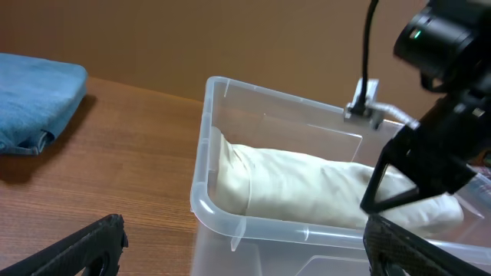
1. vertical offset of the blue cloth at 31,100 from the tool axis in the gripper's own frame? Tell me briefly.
It's 30 mm down in the gripper's frame.
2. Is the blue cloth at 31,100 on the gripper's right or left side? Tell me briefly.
That's left.
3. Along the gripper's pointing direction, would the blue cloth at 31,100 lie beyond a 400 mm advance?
no
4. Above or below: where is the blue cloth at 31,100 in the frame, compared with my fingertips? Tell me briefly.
The blue cloth at 31,100 appears above the fingertips in the frame.
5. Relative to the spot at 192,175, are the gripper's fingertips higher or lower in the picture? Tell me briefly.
In the picture, the gripper's fingertips appear lower than the spot at 192,175.
